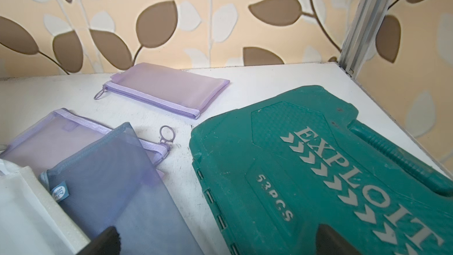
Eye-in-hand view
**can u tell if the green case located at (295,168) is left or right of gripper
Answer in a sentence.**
Pretty sure it's right.

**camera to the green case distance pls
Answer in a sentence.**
That's 6.8 inches.

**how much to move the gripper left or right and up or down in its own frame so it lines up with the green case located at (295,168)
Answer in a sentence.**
Go 2.8 inches to the right and 0.8 inches down.

